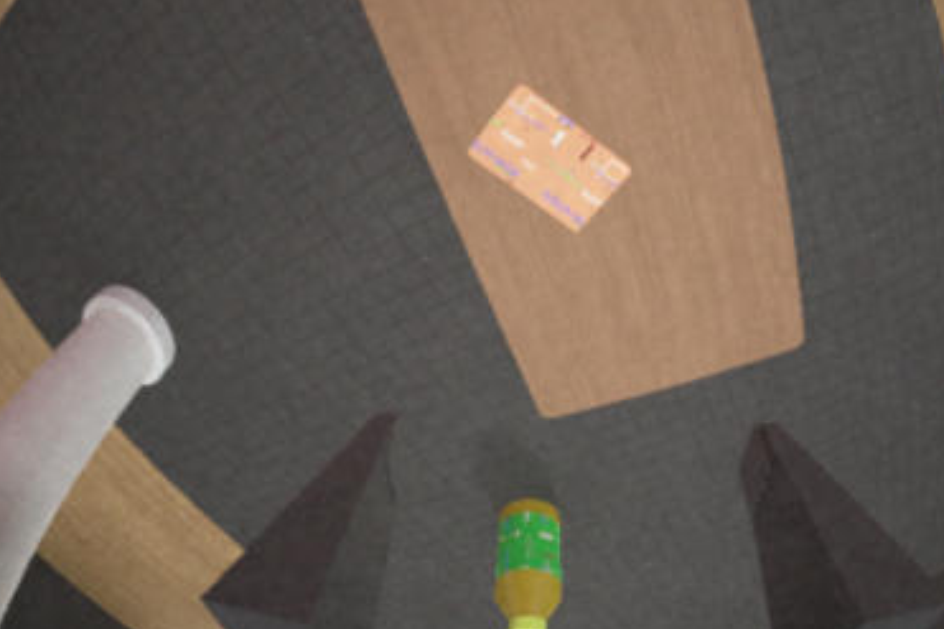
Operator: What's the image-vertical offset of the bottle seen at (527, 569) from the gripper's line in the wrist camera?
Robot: down 31.1cm
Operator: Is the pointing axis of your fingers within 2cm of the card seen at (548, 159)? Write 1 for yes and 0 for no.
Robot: 1
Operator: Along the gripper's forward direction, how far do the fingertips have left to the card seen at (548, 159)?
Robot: 23.6cm
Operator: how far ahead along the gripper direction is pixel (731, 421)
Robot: 24.1cm
